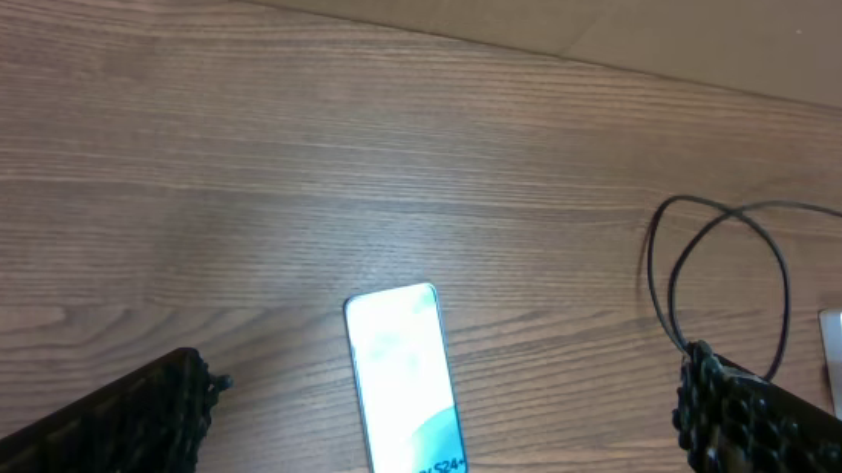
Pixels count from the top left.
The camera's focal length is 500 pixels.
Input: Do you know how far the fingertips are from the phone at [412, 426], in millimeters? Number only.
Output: 329
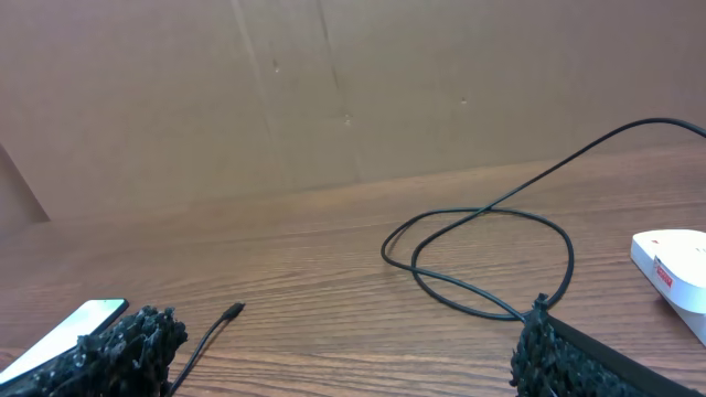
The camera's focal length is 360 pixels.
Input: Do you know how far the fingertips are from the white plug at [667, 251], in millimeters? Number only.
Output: 311
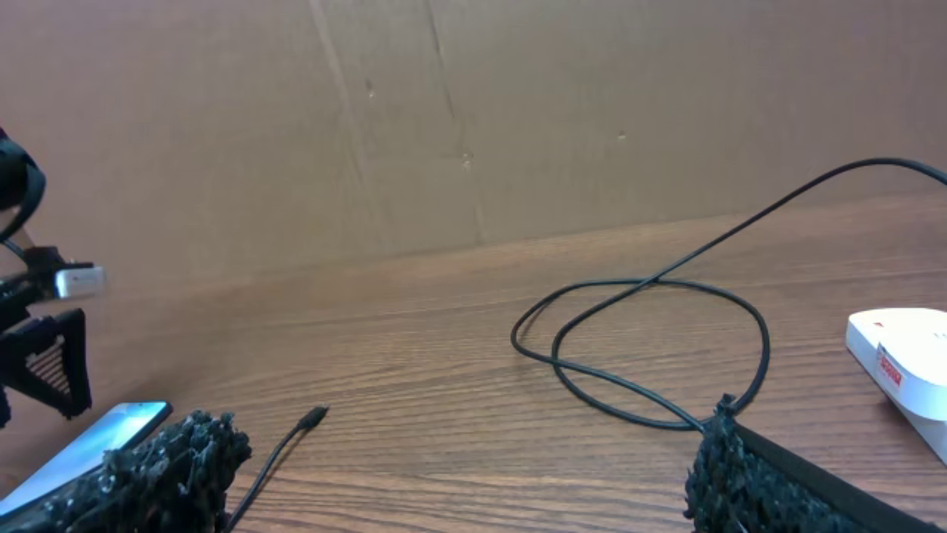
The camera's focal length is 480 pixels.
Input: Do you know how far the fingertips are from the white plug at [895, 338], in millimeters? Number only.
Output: 311
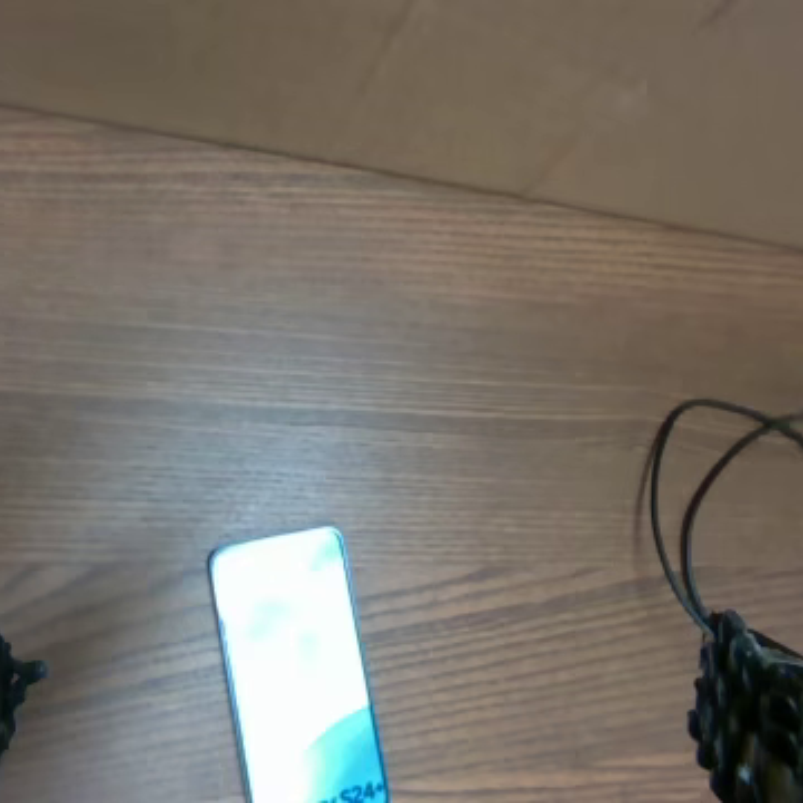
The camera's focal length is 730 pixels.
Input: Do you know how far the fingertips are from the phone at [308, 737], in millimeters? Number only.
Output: 329
